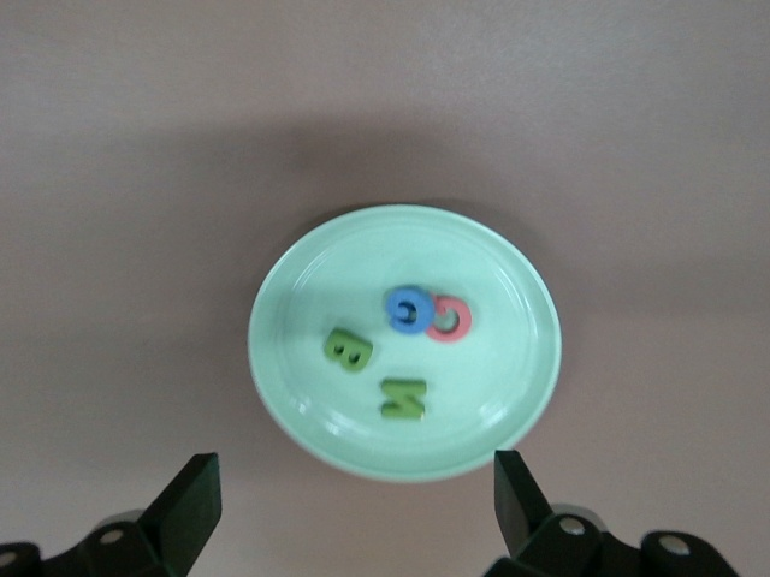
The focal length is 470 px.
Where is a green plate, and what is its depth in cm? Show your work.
Pixel: (490, 379)
Edge pixels: (248, 343), (560, 343)
Apparent size = 560 − 248 = 312 px
True size ≈ 19.6 cm
Distance = focal length × true size / apparent size = 470 × 19.6 / 312 = 29.5 cm
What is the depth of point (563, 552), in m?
0.095
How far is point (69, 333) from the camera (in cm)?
33.9
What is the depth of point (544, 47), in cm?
25.0
